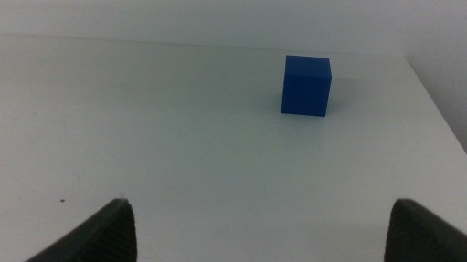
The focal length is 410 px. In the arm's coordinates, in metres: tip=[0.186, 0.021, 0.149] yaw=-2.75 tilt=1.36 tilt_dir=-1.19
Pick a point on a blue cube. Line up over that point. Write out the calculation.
Blue cube: at (305, 86)
Going straight down, the gripper lands: below the picture
Gap right in the picture ~ 0.072 m
Gap up in the picture ~ 0.315 m
Picture right, in the arm's axes = (cos(yaw), sin(yaw)) = (cos(-2.75), sin(-2.75)) = (-0.924, -0.382)
Picture up, in the arm's axes = (-sin(yaw), cos(yaw)) = (0.382, -0.924)
Move = gap right * picture right + gap up * picture up = 0.072 * (-0.924, -0.382) + 0.315 * (0.382, -0.924) = (0.054, -0.319) m
New position = tip + move = (0.186, 0.021) + (0.054, -0.319) = (0.240, -0.298) m
Distance to move = sqrt(0.054**2 + (-0.319)**2) = 0.324 m
Lined up already (within 0.02 m)? 0.324 >= 0.02, so no
